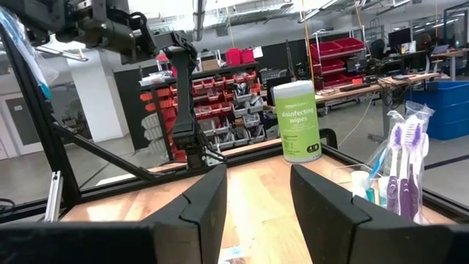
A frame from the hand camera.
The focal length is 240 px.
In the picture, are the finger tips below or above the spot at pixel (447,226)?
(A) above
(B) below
A
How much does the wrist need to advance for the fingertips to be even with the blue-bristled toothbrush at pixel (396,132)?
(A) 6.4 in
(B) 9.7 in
A
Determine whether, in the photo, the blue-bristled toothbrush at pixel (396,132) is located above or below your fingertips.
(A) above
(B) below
A
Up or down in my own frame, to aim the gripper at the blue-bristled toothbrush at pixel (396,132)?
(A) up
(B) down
B
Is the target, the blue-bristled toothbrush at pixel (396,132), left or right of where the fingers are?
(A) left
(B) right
B
